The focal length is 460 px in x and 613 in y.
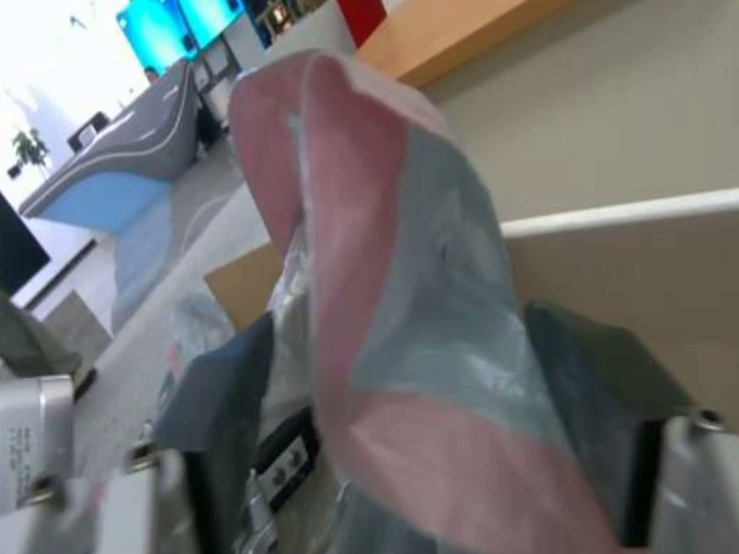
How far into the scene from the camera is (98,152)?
4.124m

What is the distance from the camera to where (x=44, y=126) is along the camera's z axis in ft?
13.989

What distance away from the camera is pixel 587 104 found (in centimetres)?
34.1

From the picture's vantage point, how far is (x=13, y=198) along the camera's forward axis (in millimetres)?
4138

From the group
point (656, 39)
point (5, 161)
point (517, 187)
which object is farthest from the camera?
point (5, 161)

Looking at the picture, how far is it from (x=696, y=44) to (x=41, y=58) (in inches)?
206.88

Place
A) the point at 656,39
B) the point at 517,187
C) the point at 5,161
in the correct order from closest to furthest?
the point at 656,39 < the point at 517,187 < the point at 5,161

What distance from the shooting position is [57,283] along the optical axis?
13.864 feet

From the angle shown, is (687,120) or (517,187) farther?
(517,187)

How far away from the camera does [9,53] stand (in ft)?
13.478

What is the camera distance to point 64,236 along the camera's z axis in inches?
169.16

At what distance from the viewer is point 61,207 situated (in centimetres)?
412.1

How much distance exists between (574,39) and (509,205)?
0.118 m

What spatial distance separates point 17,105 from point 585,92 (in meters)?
5.160

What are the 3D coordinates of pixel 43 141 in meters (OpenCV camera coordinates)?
(-3.001, -0.938, 4.256)

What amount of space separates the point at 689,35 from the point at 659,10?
2.3 centimetres

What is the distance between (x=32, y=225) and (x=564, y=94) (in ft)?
16.272

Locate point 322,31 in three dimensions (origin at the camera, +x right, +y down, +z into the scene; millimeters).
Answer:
(-105, -416, 1056)

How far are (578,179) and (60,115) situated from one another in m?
5.114

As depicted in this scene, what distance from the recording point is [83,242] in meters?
4.397

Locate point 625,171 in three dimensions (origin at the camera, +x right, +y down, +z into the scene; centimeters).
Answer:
(19.7, -6.1, 35.6)
